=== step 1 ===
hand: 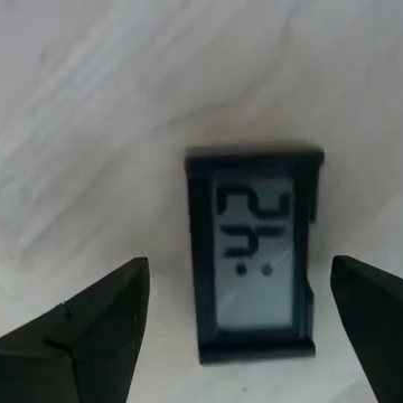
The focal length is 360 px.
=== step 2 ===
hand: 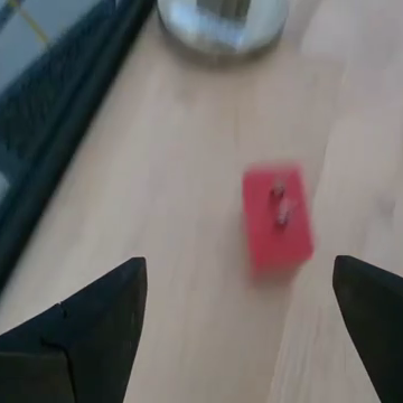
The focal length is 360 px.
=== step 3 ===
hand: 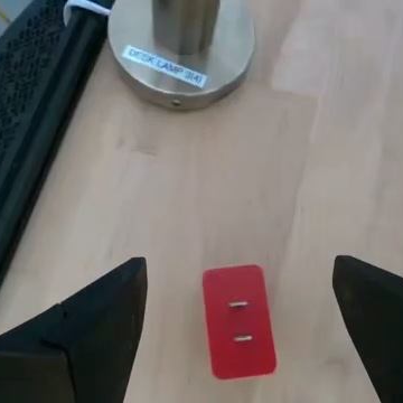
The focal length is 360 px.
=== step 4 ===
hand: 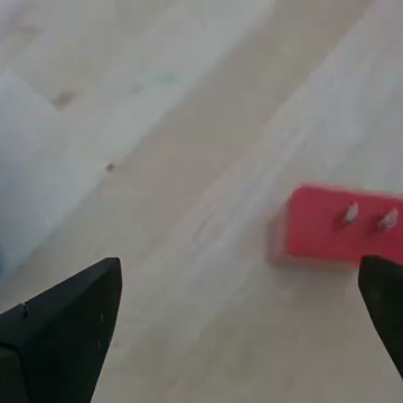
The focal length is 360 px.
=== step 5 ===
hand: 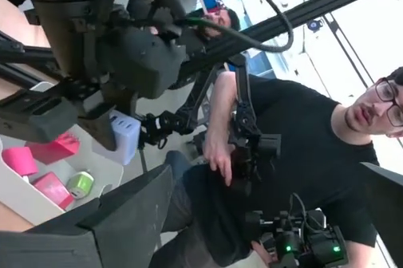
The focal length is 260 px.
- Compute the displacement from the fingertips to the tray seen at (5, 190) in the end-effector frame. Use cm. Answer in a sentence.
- Seen from the gripper's frame, the fingertips reach the tray seen at (5, 190) by moving 29.9 cm left, 12.6 cm down and 17.3 cm forward.
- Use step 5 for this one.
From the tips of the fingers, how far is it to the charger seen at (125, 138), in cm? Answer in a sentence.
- The distance separating the charger seen at (125, 138) from the fingertips is 21.5 cm.
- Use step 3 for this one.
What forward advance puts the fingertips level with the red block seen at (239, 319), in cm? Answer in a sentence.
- The approach-axis offset between the TCP and the red block seen at (239, 319) is 2.9 cm.
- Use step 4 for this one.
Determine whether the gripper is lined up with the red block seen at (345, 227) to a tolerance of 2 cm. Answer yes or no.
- No.
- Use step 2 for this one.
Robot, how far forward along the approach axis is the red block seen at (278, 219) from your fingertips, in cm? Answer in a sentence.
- The along-axis distance from the fingertips to the red block seen at (278, 219) works out to 5.1 cm.
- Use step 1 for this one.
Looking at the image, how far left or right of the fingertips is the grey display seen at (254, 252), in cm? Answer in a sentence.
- Centering the tool tip on the grey display seen at (254, 252) calls for a sideways translation of 0.4 cm right.
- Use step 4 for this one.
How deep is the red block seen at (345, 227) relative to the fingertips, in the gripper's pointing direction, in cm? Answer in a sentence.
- The remaining forward travel before the fingers are even with the red block seen at (345, 227) is 2.2 cm.
